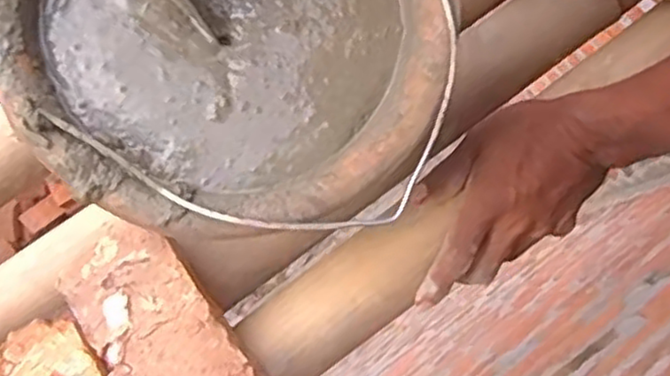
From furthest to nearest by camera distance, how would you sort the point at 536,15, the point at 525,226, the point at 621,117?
the point at 536,15
the point at 525,226
the point at 621,117

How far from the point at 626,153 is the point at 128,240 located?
32.4 centimetres

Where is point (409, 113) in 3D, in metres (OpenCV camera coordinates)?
(0.039, -0.040, 0.371)

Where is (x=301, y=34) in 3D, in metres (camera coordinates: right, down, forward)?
(-0.020, -0.090, 0.400)

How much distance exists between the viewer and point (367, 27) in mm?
403

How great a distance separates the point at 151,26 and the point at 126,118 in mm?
57

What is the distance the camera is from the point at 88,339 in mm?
447

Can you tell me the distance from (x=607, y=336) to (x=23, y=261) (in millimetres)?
613

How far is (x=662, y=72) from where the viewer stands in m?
0.388

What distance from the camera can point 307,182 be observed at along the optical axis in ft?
1.212

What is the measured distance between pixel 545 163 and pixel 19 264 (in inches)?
14.97

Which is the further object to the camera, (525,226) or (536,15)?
(536,15)

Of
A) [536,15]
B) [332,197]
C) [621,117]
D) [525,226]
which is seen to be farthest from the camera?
[536,15]

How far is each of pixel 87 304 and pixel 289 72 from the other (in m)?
0.205

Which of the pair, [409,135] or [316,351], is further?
[316,351]

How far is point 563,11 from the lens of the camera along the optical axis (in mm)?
536

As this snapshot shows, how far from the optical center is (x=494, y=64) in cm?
52.9

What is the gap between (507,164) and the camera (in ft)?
1.541

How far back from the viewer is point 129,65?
38.8 centimetres

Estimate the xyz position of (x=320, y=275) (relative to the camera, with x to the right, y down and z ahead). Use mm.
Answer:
(-11, 60, 495)

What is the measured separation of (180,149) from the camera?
1.259ft

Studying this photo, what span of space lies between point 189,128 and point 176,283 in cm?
11.9

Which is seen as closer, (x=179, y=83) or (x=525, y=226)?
(x=179, y=83)
